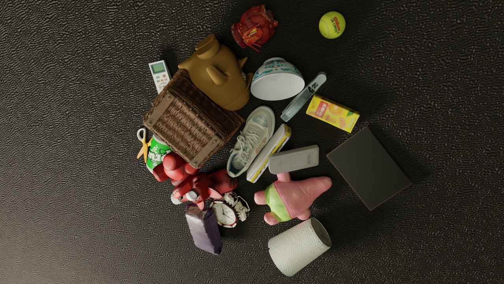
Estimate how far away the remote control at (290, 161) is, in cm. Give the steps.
Edge pixels: (268, 165), (319, 154)
Physical size parallel to the image plane ≈ 15.2 cm
Size in pixels = √((319 − 268)² + (165 − 154)²) = 52 px
Focal length ≈ 360 px
Depth = focal length × physical size ÷ size in pixels = 360 × 15.2 ÷ 52 = 105.2 cm
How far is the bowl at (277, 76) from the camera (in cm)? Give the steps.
Edge pixels: (251, 83), (305, 83)
Physical size parallel to the image plane ≈ 14.5 cm
Size in pixels = 305 − 251 = 54 px
Depth = focal length × physical size ÷ size in pixels = 360 × 14.5 ÷ 54 = 96.7 cm
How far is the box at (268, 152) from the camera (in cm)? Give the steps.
Edge pixels: (289, 126), (247, 180)
Physical size parallel to the image plane ≈ 20.4 cm
Size in pixels = √((289 − 247)² + (180 − 126)²) = 68 px
Depth = focal length × physical size ÷ size in pixels = 360 × 20.4 ÷ 68 = 108.0 cm
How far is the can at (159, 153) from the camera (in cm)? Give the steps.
Edge pixels: (166, 144), (146, 167)
Physical size parallel to the image plane ≈ 9.8 cm
Size in pixels = √((166 − 146)² + (167 − 144)²) = 30 px
Depth = focal length × physical size ÷ size in pixels = 360 × 9.8 ÷ 30 = 117.6 cm
